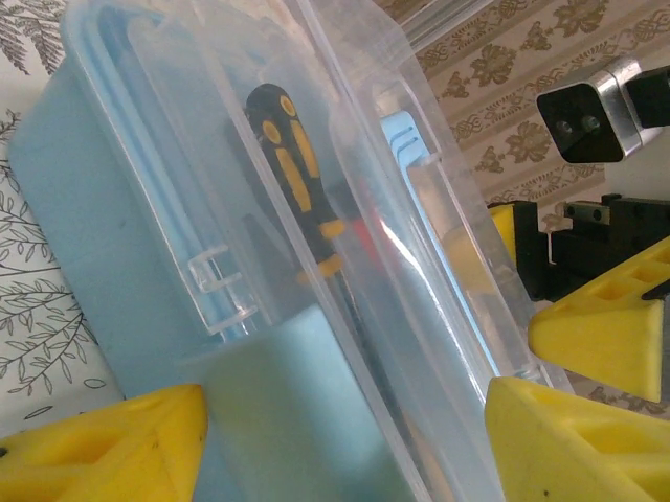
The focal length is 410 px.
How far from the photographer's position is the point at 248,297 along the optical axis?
0.111m

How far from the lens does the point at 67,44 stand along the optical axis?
116 mm

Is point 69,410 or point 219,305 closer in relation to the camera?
point 219,305

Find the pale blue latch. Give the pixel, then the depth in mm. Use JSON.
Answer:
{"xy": [293, 418], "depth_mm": 93}

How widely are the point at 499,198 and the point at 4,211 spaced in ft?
2.182

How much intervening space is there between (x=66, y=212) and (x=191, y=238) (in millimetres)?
61

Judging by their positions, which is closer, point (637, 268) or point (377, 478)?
point (377, 478)

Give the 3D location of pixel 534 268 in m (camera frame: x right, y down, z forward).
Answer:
(0.120, 0.010, 0.250)

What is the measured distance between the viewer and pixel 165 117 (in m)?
0.118

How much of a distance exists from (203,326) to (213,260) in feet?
0.060

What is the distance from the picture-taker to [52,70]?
18.2cm

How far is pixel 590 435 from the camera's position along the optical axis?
70 mm

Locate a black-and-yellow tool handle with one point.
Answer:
(298, 188)

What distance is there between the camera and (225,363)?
100mm

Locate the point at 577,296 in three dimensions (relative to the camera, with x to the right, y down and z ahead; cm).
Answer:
(8.4, 1.6, 14.2)

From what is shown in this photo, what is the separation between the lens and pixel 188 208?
11.6 cm

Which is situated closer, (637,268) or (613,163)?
(637,268)

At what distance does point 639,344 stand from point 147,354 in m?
0.158

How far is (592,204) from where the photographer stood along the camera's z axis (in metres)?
0.219
